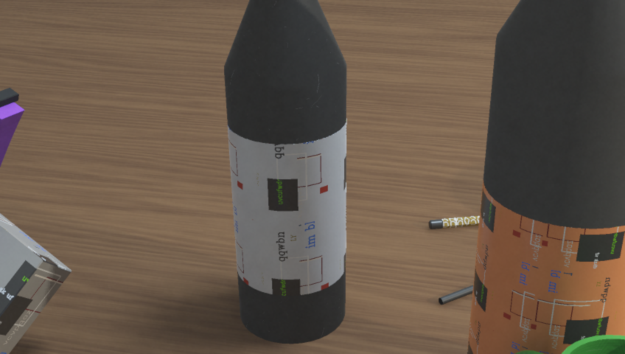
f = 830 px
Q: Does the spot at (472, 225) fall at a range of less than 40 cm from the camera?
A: No.
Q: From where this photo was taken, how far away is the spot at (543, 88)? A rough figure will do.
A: That's 37 cm.
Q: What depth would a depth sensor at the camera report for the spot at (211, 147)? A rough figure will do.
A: It's about 84 cm away.
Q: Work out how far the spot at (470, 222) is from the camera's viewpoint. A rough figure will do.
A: Its depth is about 69 cm.
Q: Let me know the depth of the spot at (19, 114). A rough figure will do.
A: About 53 cm.
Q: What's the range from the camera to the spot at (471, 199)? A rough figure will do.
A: 74 cm.
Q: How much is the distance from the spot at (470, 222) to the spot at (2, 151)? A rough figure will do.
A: ~37 cm
